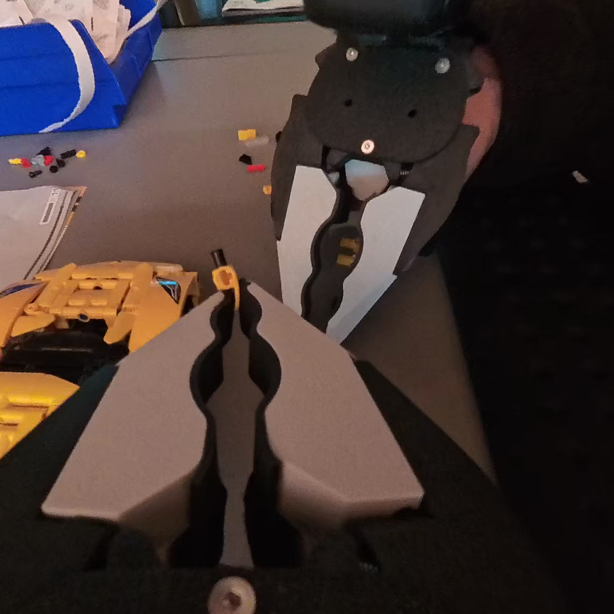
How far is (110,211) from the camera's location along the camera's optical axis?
0.327m

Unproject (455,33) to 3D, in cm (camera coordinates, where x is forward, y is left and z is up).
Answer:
(19.4, -6.1, 11.8)

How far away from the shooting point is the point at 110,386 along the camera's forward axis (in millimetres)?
82

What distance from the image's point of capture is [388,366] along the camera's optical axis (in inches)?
9.43

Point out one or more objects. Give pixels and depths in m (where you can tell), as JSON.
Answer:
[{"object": "small yellow connector", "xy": [224, 279], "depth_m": 0.134}, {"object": "yellow Lego car", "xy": [14, 370]}]

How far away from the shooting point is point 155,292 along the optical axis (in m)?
0.207

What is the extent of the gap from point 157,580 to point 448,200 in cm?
19.5

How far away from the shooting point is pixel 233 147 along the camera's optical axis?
389 mm

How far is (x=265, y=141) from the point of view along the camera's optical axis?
0.393 metres

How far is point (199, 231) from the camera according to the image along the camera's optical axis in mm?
312

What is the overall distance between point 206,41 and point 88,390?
0.625 meters

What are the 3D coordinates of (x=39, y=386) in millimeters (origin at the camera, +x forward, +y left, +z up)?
(147, 112, -34)

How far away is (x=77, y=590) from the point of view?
0.045 metres

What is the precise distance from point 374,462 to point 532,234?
0.833ft
